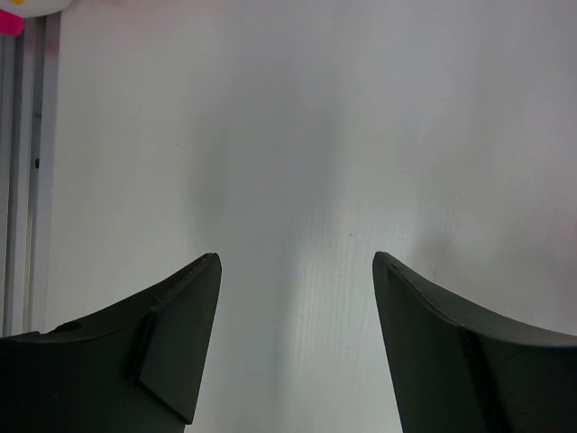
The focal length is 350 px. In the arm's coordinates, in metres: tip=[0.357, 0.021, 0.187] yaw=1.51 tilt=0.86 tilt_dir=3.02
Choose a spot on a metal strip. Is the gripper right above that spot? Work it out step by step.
Metal strip: at (22, 180)
Where the gripper would land: (286, 237)
Error right in the picture ≈ -0.241 m
Error up in the picture ≈ 0.053 m
Picture right, in the arm's axes = (cos(yaw), sin(yaw)) = (cos(1.51), sin(1.51)) = (0.061, 0.998)
Picture up, in the arm's axes = (-sin(yaw), cos(yaw)) = (-0.998, 0.061)
Move = error right * picture right + error up * picture up = -0.241 * (0.061, 0.998) + 0.053 * (-0.998, 0.061) = (-0.068, -0.237) m
New position = tip + move = (0.357, 0.021) + (-0.068, -0.237) = (0.289, -0.216) m
Distance to move = sqrt((-0.068)^2 + (-0.237)^2) = 0.247 m
Lined up (within 0.02 m)? 0.247 >= 0.02, so no
